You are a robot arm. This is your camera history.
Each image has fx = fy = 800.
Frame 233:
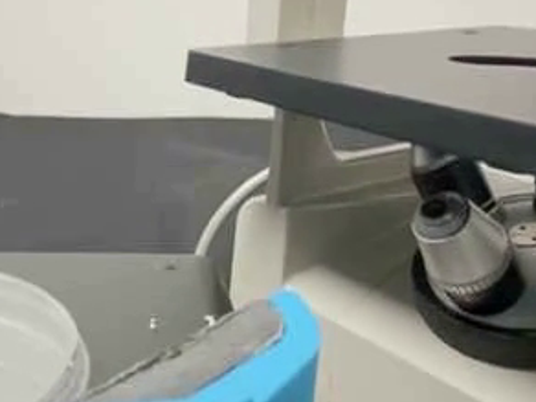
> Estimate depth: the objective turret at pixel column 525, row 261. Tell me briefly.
231 mm.
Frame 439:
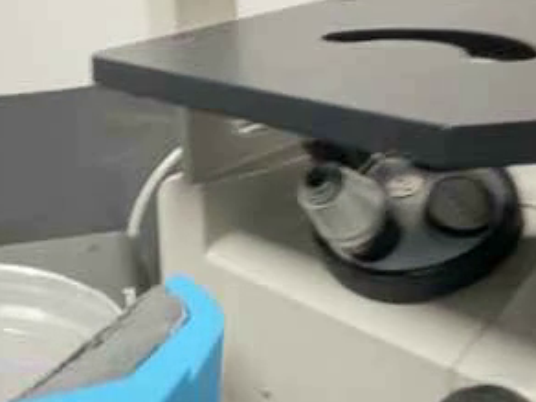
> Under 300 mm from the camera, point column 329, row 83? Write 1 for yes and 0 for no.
1
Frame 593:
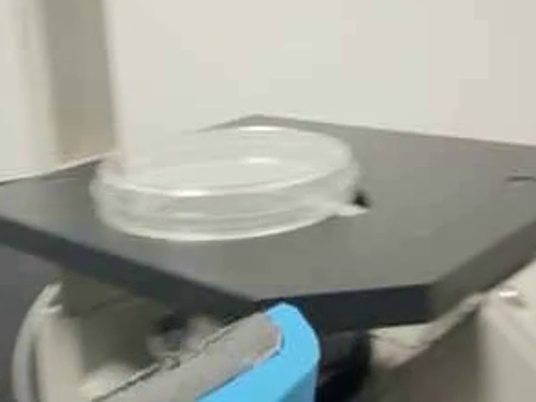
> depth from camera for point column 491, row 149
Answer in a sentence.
I'd estimate 327 mm.
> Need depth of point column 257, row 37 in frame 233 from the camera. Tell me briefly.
306 mm, roughly.
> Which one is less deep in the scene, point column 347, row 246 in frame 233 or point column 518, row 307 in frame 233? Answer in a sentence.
Point column 518, row 307 in frame 233 is closer.
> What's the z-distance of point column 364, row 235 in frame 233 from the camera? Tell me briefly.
293 mm, roughly.
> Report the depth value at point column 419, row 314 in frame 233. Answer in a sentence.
The camera is 254 mm from point column 419, row 314 in frame 233.
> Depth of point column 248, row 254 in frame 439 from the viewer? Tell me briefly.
About 329 mm.
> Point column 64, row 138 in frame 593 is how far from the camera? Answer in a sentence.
The depth is 366 mm.
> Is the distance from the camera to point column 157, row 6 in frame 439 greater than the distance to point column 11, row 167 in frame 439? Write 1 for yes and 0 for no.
0
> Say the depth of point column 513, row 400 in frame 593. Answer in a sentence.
I'd estimate 229 mm.
